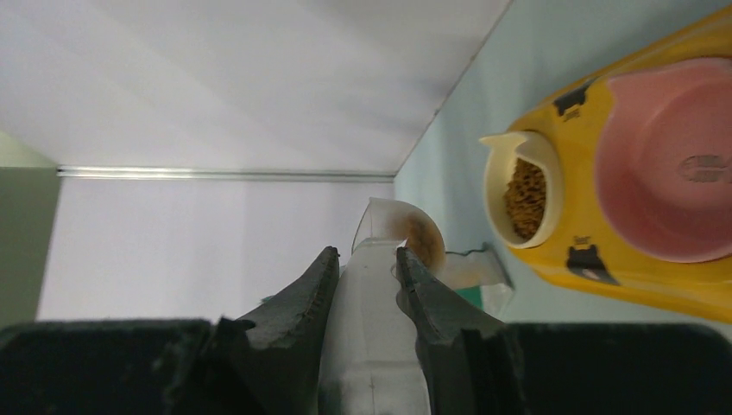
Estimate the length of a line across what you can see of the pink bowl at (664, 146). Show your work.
Actual size ≈ 12.7 cm
Edges: (663, 67), (663, 259)
Size in pixels = 259 - 67 = 192 px
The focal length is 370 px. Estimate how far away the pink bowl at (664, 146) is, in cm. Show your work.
Depth = focal length · actual size / size in pixels = 370 · 12.7 / 192 = 24.5 cm
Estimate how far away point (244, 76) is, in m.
0.684
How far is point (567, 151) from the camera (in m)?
0.339
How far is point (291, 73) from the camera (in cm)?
68.1
